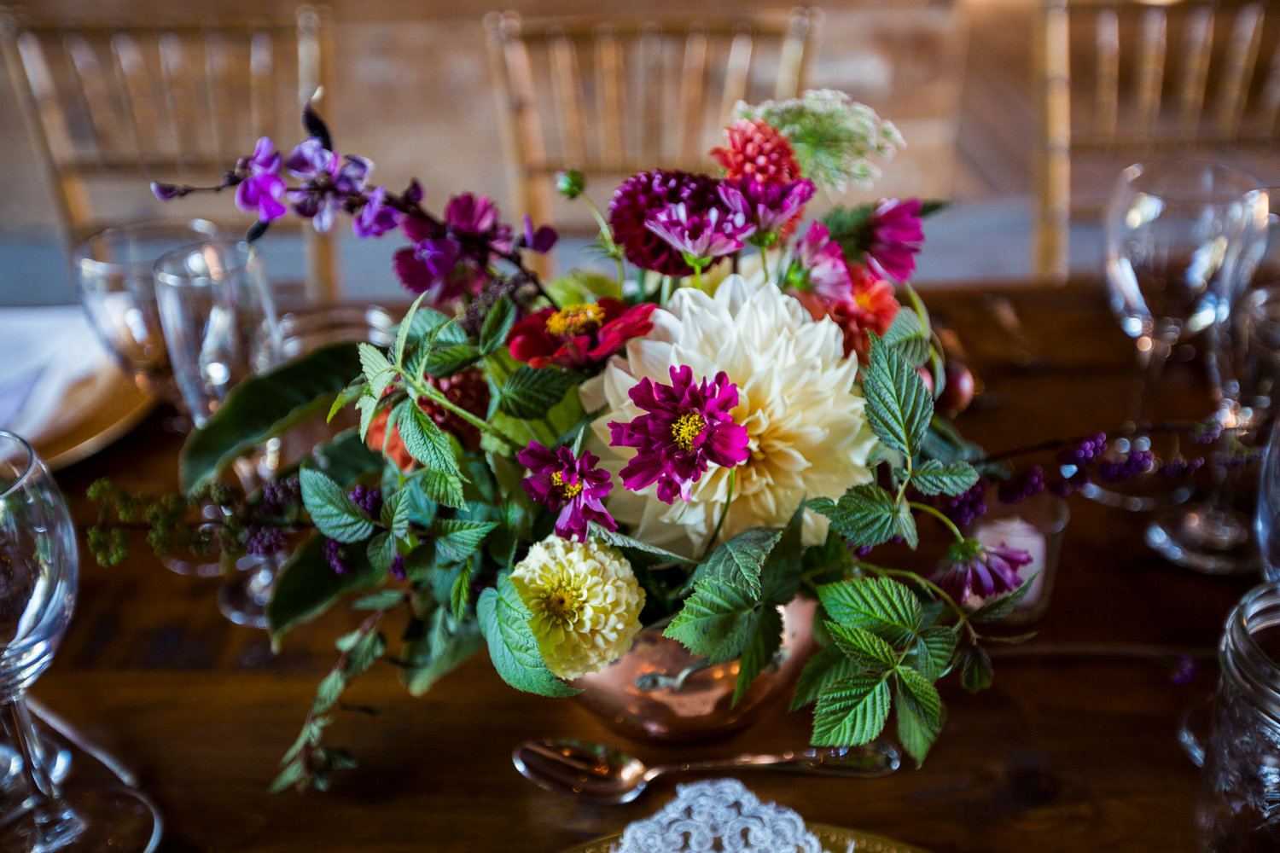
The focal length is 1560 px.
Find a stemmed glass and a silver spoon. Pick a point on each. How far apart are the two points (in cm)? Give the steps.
Stemmed glass: at (217, 362), depth ~ 87.1 cm
Silver spoon: at (634, 776), depth ~ 71.5 cm
Offset across the image ~ 30.4 cm
Depth offset = 87.1 - 71.5 = 15.6 cm
Distance = sqrt(offset across the image**2 + depth offset**2) = sqrt(30.4**2 + 15.6**2) = 34.2 cm
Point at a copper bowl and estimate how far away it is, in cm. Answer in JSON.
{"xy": [691, 684], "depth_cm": 69.6}
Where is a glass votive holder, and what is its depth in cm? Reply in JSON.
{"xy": [1031, 538], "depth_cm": 79.2}
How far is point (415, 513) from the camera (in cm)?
68.2
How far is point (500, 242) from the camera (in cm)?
72.1
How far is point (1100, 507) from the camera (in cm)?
91.0
